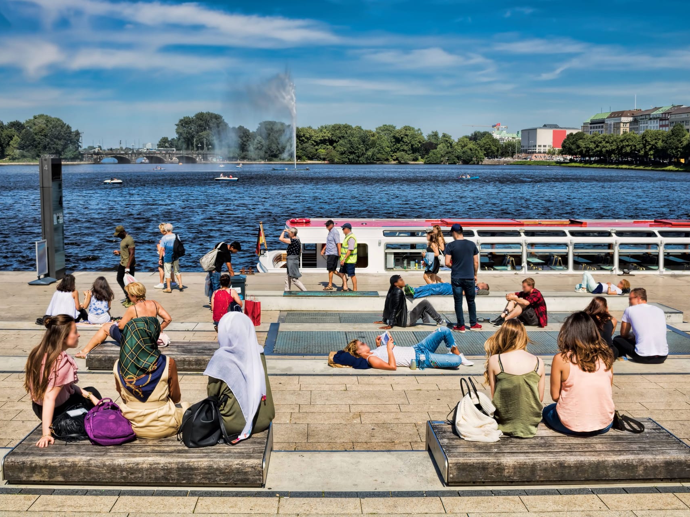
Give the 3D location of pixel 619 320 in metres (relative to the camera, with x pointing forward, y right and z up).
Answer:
(14.37, 5.86, -1.34)

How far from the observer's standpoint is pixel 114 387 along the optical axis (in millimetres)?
9378

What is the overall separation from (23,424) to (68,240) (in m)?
49.5

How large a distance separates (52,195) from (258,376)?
15.0m

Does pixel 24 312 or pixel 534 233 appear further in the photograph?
pixel 534 233

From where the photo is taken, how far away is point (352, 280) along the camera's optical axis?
57.3 feet

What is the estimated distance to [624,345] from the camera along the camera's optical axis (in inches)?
412

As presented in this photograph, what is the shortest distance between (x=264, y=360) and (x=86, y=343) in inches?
234

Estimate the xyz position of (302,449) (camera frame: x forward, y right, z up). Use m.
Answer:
(7.32, -0.46, -2.07)

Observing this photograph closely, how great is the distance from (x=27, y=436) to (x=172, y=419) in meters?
1.36

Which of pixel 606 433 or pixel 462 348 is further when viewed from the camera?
pixel 462 348

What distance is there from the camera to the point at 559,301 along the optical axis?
15.4 m

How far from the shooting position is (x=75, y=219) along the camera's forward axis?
2745 inches

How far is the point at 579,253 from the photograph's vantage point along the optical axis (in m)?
21.0

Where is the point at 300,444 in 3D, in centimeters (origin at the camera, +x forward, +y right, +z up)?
(743, -49, -205)

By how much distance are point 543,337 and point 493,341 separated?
6.23 metres

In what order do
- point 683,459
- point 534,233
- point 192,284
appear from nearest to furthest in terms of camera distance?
point 683,459 < point 192,284 < point 534,233

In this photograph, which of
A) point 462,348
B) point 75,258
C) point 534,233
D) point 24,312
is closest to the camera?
point 462,348

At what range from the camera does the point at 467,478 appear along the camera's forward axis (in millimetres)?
6102

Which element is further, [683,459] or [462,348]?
[462,348]

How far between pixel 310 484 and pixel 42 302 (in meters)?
12.2

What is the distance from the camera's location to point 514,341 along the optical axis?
6553 mm

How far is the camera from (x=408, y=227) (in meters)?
22.1
